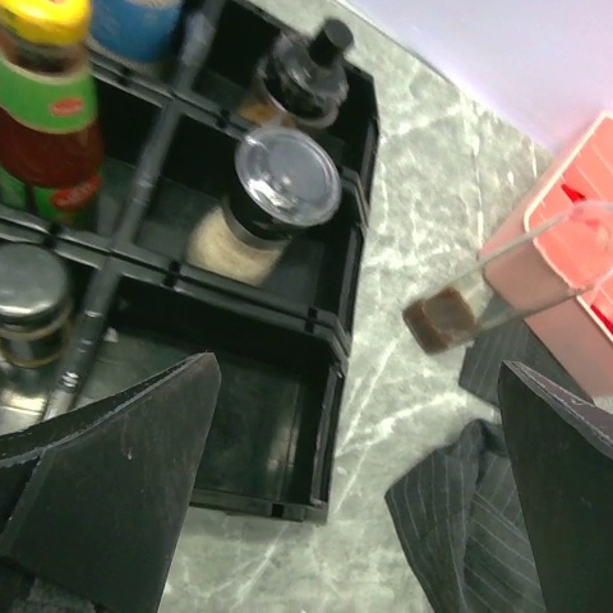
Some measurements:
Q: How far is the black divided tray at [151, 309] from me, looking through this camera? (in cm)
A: 30.9
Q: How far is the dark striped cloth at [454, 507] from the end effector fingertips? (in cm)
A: 26.0
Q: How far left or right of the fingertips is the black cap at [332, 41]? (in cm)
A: 2.7 left
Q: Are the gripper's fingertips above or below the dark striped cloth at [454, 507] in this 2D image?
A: above
